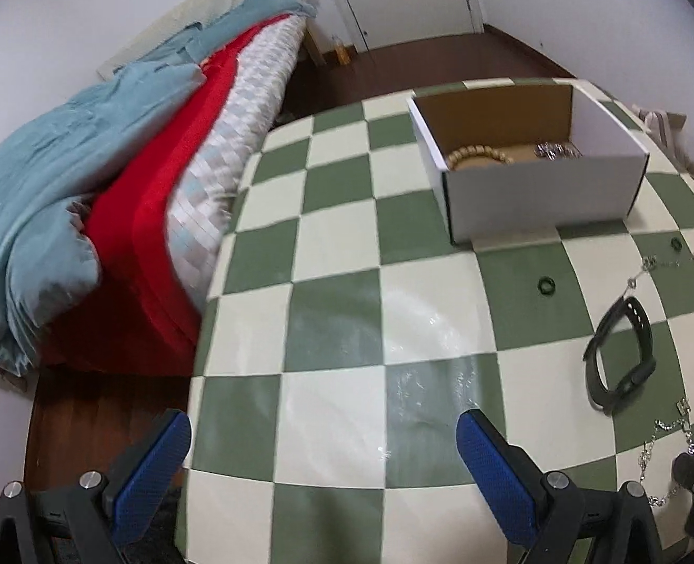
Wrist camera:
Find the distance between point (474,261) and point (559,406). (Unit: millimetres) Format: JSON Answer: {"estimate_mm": 118}
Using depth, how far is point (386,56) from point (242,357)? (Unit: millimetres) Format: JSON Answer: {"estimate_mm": 2068}
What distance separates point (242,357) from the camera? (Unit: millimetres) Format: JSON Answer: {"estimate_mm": 240}
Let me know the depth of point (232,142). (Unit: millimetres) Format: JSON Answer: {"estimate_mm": 483}
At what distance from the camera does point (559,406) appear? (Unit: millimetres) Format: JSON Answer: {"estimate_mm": 153}
